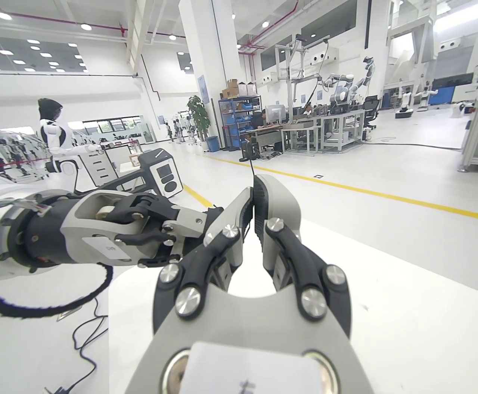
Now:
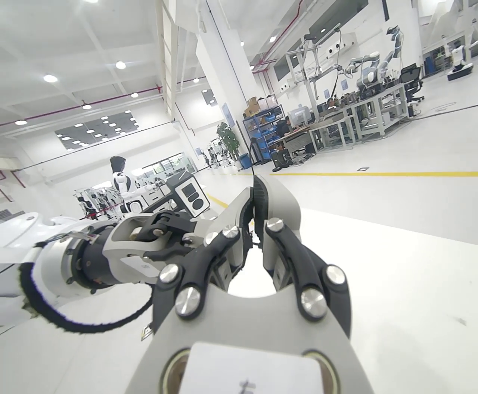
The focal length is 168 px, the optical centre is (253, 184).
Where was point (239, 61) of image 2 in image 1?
[227, 35]
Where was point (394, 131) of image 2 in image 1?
[349, 150]
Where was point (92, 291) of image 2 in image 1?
[31, 270]
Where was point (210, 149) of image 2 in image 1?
[175, 121]
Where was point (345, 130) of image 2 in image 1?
[311, 137]
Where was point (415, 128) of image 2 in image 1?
[365, 151]
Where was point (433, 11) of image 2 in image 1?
[399, 55]
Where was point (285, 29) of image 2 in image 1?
[280, 19]
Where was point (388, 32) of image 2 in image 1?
[364, 60]
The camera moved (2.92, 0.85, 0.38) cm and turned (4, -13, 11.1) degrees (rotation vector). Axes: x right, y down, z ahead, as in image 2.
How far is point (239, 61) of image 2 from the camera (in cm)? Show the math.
Same point in image 1: (227, 35)
Lens distortion: small
Without the rotation = (227, 35) rotated by (-4, 13, -11.1) degrees = (241, 62)
Shift in x = 241 − 239 = 2 px, too small to triangulate
Estimated depth ≈ 486.4 cm
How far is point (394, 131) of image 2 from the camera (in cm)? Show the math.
Same point in image 1: (349, 150)
Lens distortion: small
Without the rotation = (349, 150) rotated by (-4, 13, -11.1) degrees = (396, 133)
Shift in x = 396 − 394 = 2 px, too small to triangulate
Estimated depth ≈ 328.6 cm
